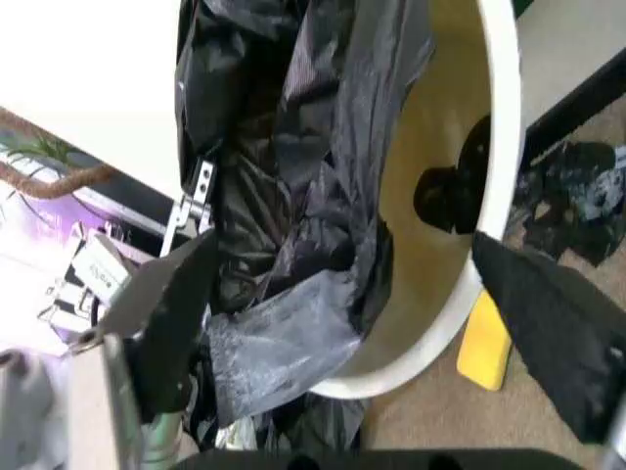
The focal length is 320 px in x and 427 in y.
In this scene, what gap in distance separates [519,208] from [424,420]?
0.326 meters

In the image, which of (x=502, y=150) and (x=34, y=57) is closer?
(x=502, y=150)

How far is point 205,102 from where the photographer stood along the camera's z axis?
0.810 ft

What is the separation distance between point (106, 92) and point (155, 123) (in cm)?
8.4

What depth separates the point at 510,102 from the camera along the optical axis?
132 mm

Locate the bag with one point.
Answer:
(292, 175)

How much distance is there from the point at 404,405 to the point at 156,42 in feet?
2.134

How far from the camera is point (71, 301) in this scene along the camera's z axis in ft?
3.237

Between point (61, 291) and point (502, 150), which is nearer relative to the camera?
point (502, 150)

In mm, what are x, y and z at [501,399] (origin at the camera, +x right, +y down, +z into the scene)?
(288, 182, 472)

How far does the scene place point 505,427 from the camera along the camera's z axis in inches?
18.02

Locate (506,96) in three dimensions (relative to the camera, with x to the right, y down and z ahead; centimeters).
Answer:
(8.2, -4.4, 13.2)

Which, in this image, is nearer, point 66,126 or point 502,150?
point 502,150

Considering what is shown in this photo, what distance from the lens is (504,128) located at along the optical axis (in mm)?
133

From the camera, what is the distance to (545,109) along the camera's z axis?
47.7 centimetres

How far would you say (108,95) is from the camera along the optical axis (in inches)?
21.76

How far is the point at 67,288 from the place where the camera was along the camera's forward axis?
3.229 ft

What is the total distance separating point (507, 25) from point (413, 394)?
23.09 inches
